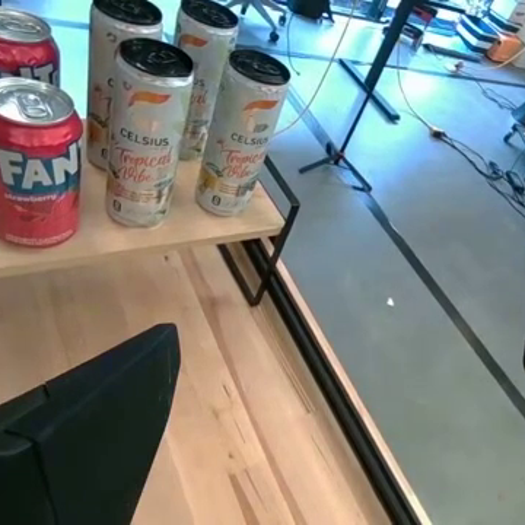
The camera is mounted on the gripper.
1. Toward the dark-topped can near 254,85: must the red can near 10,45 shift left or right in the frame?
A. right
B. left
A.
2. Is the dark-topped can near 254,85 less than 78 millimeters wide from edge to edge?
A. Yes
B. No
A.
